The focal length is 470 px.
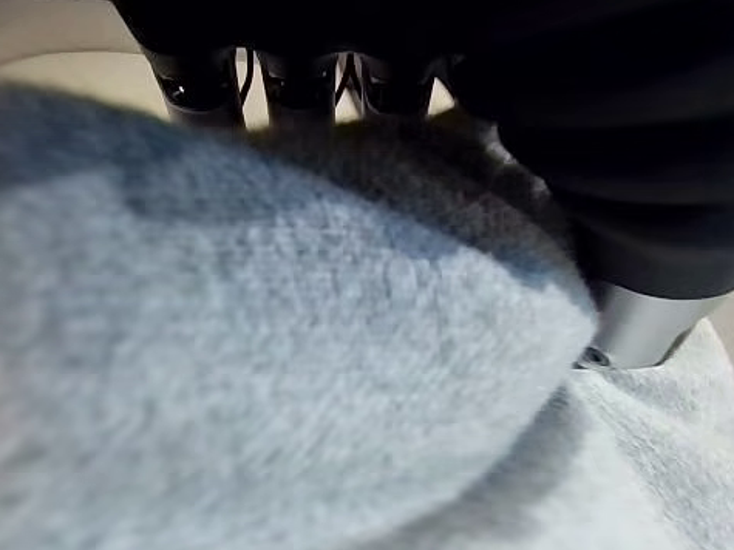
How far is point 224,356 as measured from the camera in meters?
0.056

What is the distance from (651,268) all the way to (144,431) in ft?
0.252

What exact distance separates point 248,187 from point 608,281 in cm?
6.3

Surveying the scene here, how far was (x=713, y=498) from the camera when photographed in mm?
89

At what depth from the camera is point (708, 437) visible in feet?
0.310

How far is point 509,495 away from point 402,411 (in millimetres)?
25

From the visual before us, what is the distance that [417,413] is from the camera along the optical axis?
0.217 feet

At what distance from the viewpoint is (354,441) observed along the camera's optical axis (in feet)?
0.205

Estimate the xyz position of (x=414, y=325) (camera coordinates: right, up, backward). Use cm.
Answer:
(0.7, -0.7, -6.5)

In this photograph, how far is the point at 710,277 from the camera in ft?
0.242

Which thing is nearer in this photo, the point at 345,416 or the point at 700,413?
the point at 345,416

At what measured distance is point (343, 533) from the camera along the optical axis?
6.5cm

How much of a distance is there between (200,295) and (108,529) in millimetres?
26

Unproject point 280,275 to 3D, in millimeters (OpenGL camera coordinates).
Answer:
(-11, 0, -62)

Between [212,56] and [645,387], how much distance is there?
11.5cm

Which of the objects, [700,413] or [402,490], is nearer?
[402,490]

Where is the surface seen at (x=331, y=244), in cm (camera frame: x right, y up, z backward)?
(-0.5, 0.4, -6.5)

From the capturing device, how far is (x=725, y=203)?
60 mm

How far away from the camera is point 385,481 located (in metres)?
0.068
